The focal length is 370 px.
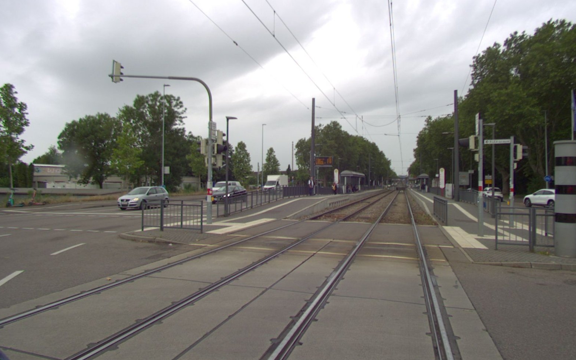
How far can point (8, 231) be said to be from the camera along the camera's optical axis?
1251 cm

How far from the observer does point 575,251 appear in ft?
25.7

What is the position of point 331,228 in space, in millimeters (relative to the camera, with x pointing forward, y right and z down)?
(13367, 1582, 1701)

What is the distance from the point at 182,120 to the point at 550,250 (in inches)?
2276

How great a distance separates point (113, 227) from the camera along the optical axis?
13.8 meters

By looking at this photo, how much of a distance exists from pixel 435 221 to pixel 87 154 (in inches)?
2271

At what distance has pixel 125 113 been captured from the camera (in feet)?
195

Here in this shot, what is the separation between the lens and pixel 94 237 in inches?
432

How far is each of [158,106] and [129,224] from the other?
164 feet

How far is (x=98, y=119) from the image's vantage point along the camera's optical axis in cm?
6457

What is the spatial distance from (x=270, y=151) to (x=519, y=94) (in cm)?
4508

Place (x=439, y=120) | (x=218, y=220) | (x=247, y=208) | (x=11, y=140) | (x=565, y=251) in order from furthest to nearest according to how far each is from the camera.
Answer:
(x=439, y=120)
(x=11, y=140)
(x=247, y=208)
(x=218, y=220)
(x=565, y=251)

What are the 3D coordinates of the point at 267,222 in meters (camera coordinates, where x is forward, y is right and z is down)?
(14.74, -0.82, 1.65)

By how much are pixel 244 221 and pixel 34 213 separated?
47.3 ft

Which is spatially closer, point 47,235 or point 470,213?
point 47,235

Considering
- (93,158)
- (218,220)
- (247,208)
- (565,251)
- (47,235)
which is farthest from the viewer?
(93,158)

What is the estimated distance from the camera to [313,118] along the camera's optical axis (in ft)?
106

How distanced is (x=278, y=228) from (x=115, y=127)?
57799 millimetres

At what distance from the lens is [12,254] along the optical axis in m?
8.09

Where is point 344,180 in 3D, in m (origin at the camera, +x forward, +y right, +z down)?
(52.38, 8.05, 0.10)

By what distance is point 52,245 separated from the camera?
9347 mm

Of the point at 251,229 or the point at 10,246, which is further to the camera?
the point at 251,229

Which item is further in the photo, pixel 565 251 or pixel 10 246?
pixel 10 246
